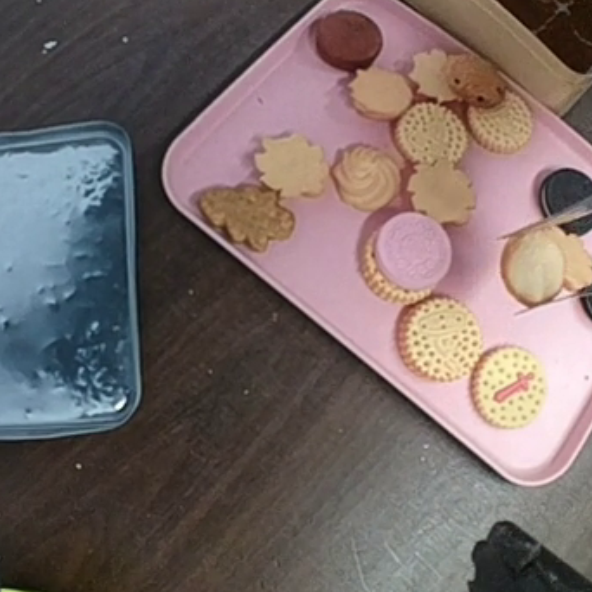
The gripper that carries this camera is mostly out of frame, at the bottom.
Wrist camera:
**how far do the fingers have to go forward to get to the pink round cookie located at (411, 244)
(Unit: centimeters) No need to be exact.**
23

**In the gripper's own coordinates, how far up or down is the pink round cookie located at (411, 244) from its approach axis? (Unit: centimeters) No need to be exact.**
down: 4

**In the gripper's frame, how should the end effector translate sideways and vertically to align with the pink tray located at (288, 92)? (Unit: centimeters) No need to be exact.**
right: 3; up: 4

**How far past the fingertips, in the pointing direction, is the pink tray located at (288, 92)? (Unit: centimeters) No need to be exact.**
32

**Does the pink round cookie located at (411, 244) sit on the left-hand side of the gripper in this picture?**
No

